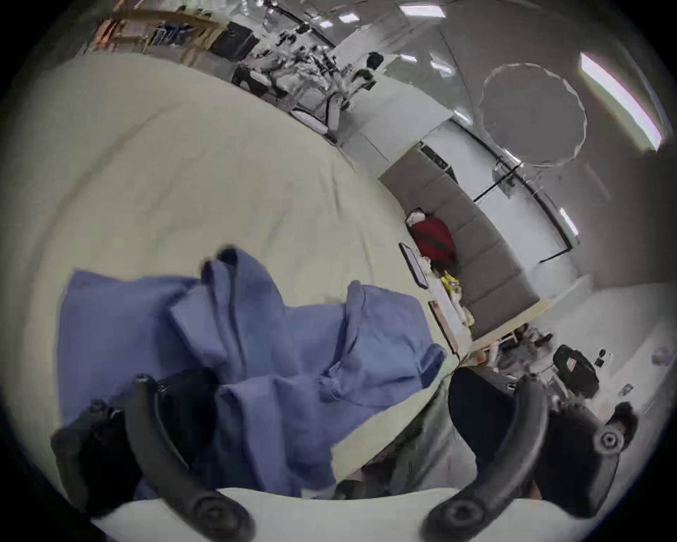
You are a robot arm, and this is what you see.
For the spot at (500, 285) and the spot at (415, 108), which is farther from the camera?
spot at (415, 108)
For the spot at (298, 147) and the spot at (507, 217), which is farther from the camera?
spot at (507, 217)
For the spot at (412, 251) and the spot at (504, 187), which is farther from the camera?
spot at (504, 187)
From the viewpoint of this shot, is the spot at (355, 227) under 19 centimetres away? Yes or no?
No.
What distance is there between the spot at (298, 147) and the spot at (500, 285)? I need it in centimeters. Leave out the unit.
93.3
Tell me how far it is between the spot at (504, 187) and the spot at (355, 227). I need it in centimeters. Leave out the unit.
743.9
